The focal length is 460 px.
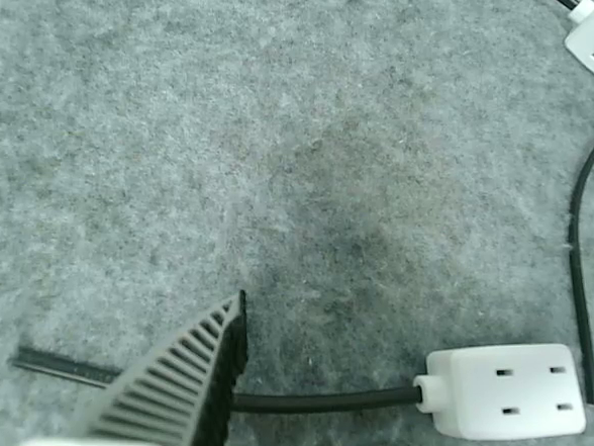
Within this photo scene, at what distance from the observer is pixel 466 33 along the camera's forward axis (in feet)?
0.747

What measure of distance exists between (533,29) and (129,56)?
0.203 meters

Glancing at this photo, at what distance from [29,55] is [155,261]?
8.9 centimetres

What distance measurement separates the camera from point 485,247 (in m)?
0.189

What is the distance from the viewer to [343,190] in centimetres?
18.1

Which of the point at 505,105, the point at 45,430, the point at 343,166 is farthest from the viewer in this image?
the point at 505,105

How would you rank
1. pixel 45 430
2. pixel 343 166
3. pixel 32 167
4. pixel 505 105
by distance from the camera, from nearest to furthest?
pixel 45 430 < pixel 32 167 < pixel 343 166 < pixel 505 105

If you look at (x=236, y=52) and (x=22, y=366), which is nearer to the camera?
(x=22, y=366)

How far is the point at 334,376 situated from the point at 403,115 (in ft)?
0.375

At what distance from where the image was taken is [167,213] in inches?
6.30

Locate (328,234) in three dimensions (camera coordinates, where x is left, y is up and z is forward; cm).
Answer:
(-1.2, -0.4, 17.3)

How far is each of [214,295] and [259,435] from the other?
47 mm

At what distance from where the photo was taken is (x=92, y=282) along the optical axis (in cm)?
14.7

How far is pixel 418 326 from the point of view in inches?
6.71

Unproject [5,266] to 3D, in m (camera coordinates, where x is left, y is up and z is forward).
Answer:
(0.091, -0.014, 0.142)

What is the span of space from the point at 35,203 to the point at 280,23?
0.403 feet

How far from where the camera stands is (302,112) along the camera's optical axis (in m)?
0.188

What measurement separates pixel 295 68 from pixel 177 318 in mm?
113

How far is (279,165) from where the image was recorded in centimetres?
17.7

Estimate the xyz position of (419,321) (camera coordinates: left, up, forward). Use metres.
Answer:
(-0.046, -0.037, 0.171)

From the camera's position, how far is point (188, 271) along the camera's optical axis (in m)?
0.155

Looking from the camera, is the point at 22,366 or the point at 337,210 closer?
the point at 22,366

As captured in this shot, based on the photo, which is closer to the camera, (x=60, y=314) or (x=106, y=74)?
(x=60, y=314)
